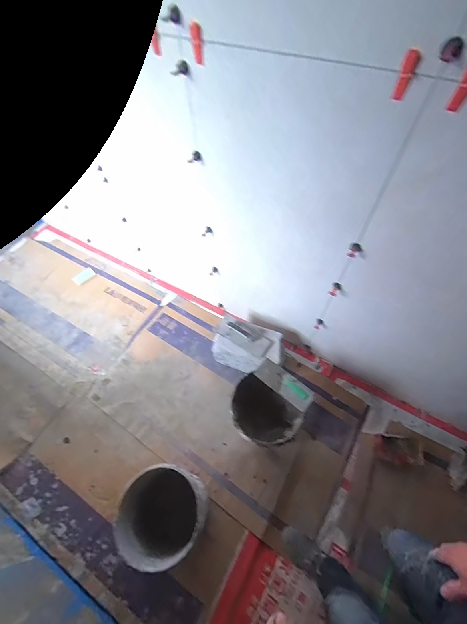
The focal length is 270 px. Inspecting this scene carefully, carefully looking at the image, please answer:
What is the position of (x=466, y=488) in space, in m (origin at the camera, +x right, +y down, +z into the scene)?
(1.033, 0.780, 1.202)

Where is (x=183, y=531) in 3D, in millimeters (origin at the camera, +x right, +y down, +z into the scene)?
(-164, 723, 897)

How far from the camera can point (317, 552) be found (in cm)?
111.2

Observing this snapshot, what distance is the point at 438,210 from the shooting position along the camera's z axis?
2.176 feet

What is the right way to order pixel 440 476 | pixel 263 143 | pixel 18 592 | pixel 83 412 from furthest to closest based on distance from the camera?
pixel 83 412 > pixel 440 476 > pixel 18 592 > pixel 263 143

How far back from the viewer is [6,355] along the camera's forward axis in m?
1.682

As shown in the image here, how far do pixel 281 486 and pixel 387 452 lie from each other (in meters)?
0.520

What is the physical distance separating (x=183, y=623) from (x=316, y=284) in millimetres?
1402

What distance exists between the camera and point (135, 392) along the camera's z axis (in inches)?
58.39

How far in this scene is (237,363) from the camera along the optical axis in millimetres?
1375

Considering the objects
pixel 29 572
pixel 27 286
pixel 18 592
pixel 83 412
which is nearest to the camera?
pixel 18 592

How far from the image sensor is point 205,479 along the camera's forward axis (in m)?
1.237

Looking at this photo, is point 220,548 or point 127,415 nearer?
point 220,548

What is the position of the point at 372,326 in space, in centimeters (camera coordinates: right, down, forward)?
(59.2, 6.0, 115.3)

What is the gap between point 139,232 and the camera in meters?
1.548

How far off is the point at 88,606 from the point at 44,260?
2027 mm

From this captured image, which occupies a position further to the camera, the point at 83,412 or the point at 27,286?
the point at 27,286

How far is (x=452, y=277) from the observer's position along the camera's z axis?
840 mm

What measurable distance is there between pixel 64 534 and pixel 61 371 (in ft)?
2.537

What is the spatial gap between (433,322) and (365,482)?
31.14 inches

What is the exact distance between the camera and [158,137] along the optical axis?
94.3 centimetres

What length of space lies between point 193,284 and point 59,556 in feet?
4.541
